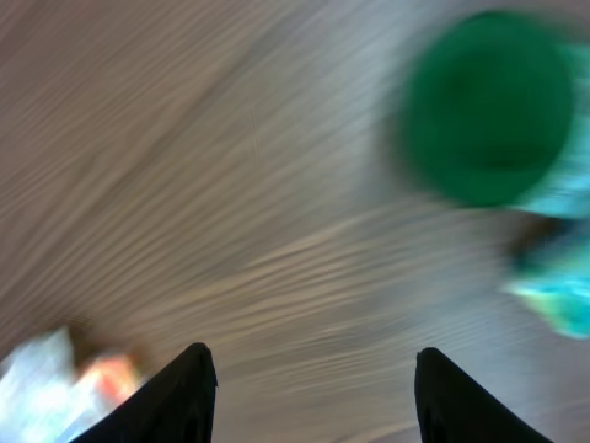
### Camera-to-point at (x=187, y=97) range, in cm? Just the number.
25.1

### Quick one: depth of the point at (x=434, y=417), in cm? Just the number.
8.1

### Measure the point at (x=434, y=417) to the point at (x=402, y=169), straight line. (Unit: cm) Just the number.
16.4

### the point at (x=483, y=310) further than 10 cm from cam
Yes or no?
yes

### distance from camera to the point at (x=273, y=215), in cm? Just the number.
26.2

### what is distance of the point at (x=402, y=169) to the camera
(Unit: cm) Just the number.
22.5

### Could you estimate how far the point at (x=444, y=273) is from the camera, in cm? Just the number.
24.0

